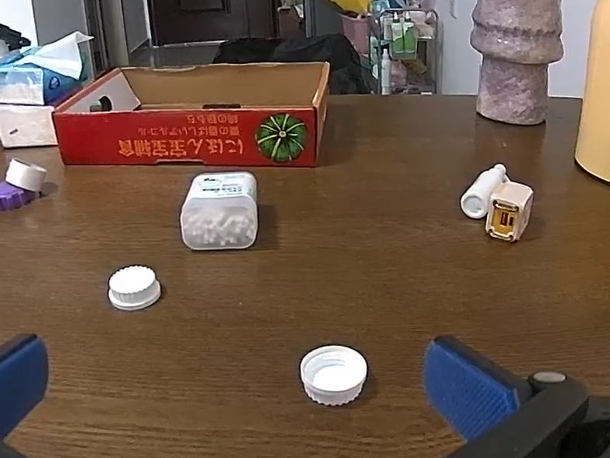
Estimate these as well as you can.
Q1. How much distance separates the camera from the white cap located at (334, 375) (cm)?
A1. It's 34.0 cm away.

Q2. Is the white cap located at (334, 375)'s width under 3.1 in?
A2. yes

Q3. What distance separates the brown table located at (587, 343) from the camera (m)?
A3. It's about 0.353 m away.

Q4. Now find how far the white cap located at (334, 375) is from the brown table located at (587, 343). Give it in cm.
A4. Somewhere around 19.2 cm.

